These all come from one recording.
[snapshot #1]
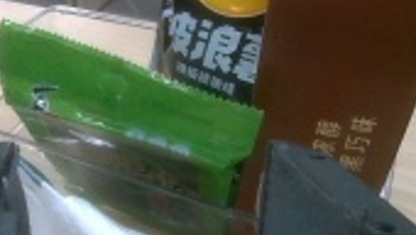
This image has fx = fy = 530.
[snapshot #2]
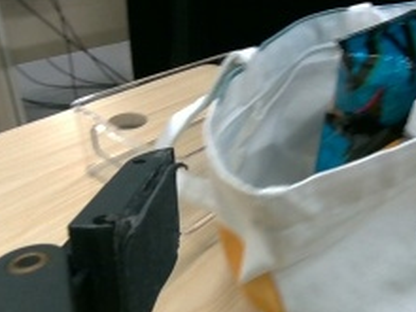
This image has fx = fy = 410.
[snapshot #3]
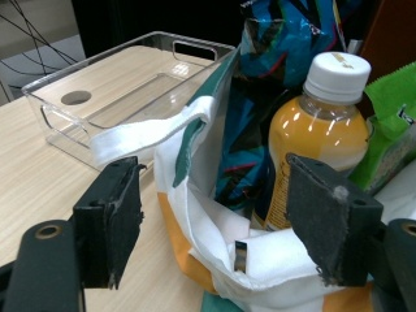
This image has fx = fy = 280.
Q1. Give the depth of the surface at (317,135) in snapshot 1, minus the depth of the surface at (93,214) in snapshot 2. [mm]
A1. 137

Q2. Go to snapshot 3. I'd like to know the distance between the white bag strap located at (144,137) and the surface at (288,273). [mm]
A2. 127

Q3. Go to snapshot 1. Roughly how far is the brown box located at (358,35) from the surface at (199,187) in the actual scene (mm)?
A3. 90

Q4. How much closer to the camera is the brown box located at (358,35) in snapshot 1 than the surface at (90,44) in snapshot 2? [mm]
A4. 1624

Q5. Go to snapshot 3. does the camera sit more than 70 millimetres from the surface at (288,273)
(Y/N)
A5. Y

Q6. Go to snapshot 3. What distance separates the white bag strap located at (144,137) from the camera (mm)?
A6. 192

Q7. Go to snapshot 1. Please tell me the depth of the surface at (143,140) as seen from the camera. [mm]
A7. 215

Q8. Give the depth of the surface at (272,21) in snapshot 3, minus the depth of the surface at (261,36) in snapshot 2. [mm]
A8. -1226

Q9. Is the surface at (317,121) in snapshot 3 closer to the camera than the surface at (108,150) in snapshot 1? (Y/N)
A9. Y

